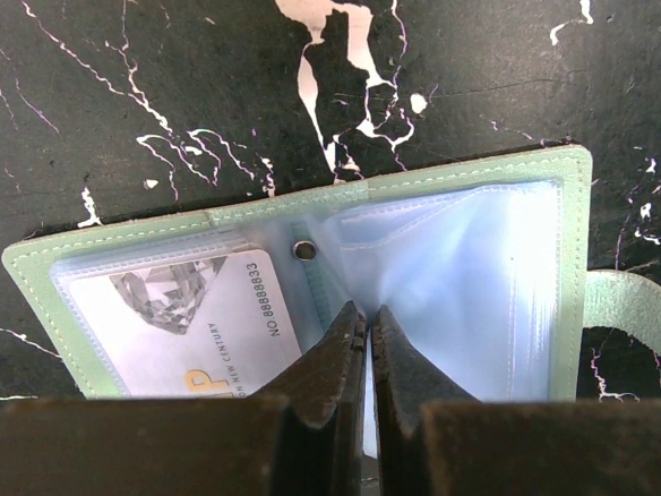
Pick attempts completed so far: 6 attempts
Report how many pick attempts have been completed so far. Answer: 6 attempts have been completed so far.
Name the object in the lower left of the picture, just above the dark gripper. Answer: It is a white card printed with a diamond and a number.
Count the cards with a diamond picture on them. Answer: There is one card with a diamond picture.
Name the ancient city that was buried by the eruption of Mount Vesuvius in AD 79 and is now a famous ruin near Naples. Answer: The city was Pompeii.
How far is point (332, 157) away from the card holder at (576, 240)? Answer: About 7.2 cm
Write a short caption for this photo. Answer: Gripper over an open card holder
